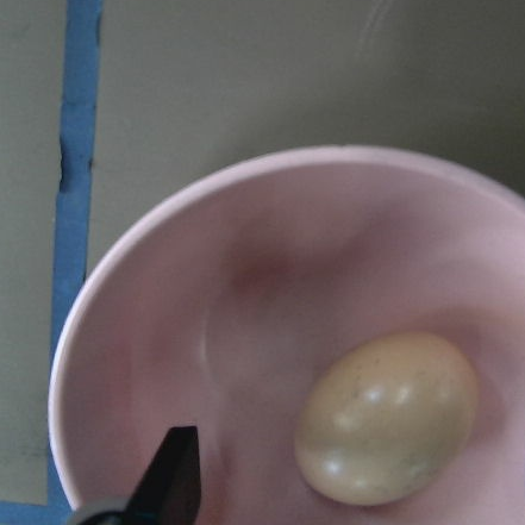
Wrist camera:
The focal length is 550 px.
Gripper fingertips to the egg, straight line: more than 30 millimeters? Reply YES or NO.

NO.

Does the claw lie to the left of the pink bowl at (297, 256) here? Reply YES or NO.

NO.

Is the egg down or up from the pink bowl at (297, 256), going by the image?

Down.

